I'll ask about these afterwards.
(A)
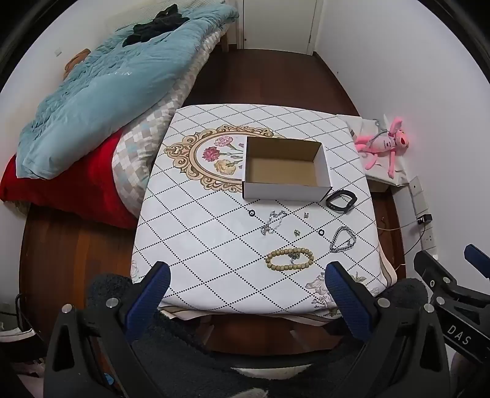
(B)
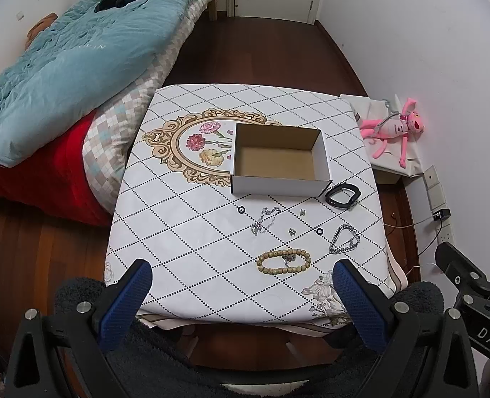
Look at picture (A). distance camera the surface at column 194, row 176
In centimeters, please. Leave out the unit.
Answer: 43.3
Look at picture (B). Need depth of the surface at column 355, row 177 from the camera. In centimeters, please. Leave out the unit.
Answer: 45.8
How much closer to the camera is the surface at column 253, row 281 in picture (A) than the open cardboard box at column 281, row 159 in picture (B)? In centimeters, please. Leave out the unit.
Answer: 12.0
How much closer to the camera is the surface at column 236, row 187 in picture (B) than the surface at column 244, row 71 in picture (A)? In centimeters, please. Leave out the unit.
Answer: 102.7
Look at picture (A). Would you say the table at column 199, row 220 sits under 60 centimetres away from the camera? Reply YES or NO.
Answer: YES
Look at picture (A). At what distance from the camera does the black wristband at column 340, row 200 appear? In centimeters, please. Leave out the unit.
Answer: 41.3
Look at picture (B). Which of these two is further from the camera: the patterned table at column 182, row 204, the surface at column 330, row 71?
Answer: surface at column 330, row 71
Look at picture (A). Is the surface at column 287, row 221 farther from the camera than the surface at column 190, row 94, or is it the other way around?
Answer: surface at column 190, row 94
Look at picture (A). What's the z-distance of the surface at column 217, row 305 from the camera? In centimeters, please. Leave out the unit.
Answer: 32.4
